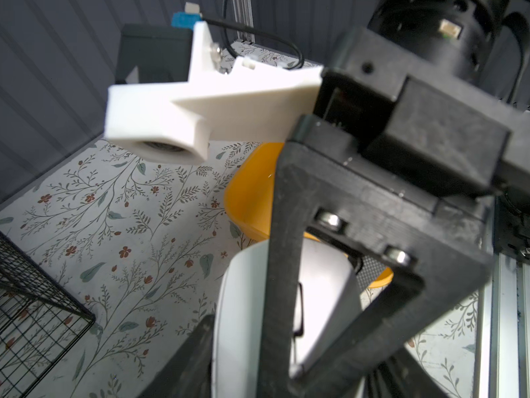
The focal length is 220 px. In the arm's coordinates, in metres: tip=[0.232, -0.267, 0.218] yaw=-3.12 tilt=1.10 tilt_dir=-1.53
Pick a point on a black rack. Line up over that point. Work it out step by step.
Black rack: at (29, 321)
Spot straight below the gripper: (289, 324)
Error right in the picture ≈ -0.335 m
Error up in the picture ≈ 0.032 m
Picture right, in the arm's axes = (cos(yaw), sin(yaw)) = (cos(-3.12), sin(-3.12)) = (-1.000, -0.022)
Picture up, in the arm's axes = (-sin(yaw), cos(yaw)) = (0.022, -1.000)
Move = error right × picture right + error up × picture up = -0.335 × (-1.000, -0.022) + 0.032 × (0.022, -1.000) = (0.336, -0.025) m
New position = tip + move = (0.232, -0.267) + (0.336, -0.025) = (0.568, -0.292) m
Distance to move = √(0.336² + (-0.025)²) = 0.337 m
Lined up already (within 0.02 m)? 0.337 ≥ 0.02, so no
